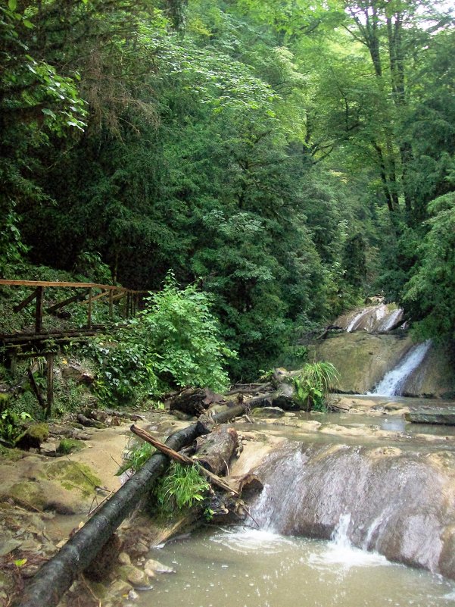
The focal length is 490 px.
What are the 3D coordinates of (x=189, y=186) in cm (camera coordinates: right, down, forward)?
(-115, -354, 1496)

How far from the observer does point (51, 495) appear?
508cm

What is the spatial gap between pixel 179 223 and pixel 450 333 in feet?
27.3

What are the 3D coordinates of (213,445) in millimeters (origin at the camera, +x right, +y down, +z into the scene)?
(-181, 1786, 6215)

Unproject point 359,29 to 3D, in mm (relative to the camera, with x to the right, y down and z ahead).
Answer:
(5525, -11397, 20547)

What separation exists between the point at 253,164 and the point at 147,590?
13170mm

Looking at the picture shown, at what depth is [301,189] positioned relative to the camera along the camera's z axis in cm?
1683

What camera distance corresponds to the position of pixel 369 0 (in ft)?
61.1

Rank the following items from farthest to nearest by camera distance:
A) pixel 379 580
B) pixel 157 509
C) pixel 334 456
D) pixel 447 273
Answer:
pixel 447 273
pixel 334 456
pixel 157 509
pixel 379 580

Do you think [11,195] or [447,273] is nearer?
[11,195]

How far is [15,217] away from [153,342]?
14.7 ft

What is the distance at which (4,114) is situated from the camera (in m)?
6.51

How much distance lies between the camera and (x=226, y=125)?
50.5 ft

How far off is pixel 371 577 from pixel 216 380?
22.9ft

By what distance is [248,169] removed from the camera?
15211mm

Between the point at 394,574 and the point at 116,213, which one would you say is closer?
the point at 394,574

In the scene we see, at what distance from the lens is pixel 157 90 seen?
1234 cm

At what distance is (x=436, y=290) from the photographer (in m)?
12.4

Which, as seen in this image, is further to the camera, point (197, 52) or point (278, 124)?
point (278, 124)

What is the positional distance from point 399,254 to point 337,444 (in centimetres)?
1009

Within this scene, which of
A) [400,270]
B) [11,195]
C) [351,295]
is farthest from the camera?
[351,295]

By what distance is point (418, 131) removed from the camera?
14719 millimetres

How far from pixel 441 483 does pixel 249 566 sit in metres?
2.31
